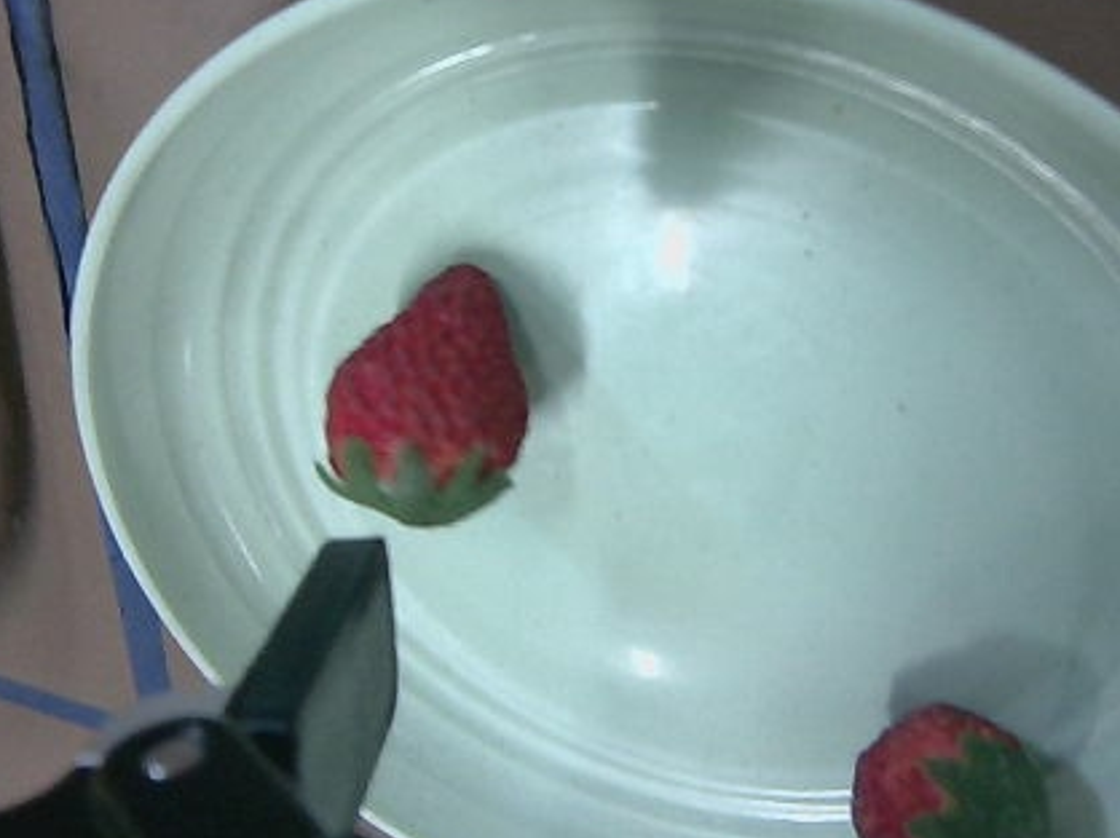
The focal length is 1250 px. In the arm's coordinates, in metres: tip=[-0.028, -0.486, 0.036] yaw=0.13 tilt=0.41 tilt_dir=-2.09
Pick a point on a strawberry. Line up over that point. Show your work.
Strawberry: at (424, 400)
Going straight down, the gripper lands at: (816, 396)
Gap right in the image ≈ -0.052 m
Gap up in the image ≈ 0.008 m
Image right, in the arm's axes = (cos(yaw), sin(yaw)) = (cos(0.13), sin(0.13)) = (0.992, 0.130)
Image up, in the arm's axes = (-sin(yaw), cos(yaw)) = (-0.130, 0.992)
Move = gap right × image right + gap up × image up = -0.052 × (0.992, 0.130) + 0.008 × (-0.130, 0.992) = (-0.053, 0.001) m
Target = tip + move = (-0.028, -0.486) + (-0.053, 0.001) = (-0.081, -0.485) m
Length of the move = √((-0.053)² + 0.001²) = 0.053 m
Already lined up (within 0.02 m)? 0.053 ≥ 0.02, so no
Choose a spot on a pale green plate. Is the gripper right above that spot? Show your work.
Pale green plate: at (888, 333)
Going straight down, the gripper lands at: (816, 396)
Gap right in the image ≈ 0.010 m
Gap up in the image ≈ 0.014 m
Image right, in the arm's axes = (cos(yaw), sin(yaw)) = (cos(0.13), sin(0.13)) = (0.992, 0.130)
Image up, in the arm's axes = (-sin(yaw), cos(yaw)) = (-0.130, 0.992)
Move = gap right × image right + gap up × image up = 0.010 × (0.992, 0.130) + 0.014 × (-0.130, 0.992) = (0.008, 0.015) m
Target = tip + move = (-0.028, -0.486) + (0.008, 0.015) = (-0.020, -0.471) m
Length of the move = √(0.008² + 0.015²) = 0.017 m
Lined up (within 0.02 m)? 0.017 < 0.02, so yes
